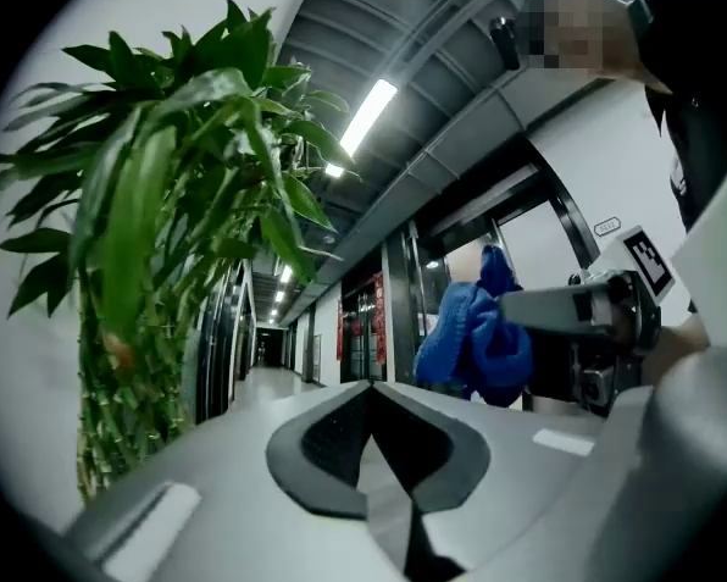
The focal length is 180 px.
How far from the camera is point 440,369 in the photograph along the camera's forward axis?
94mm

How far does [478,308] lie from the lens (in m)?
0.11

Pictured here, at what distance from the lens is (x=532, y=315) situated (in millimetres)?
94

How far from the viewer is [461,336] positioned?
9.9 centimetres

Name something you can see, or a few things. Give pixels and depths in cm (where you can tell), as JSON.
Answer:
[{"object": "cloth", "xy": [473, 338], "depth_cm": 9.8}, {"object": "plant", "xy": [162, 204]}]
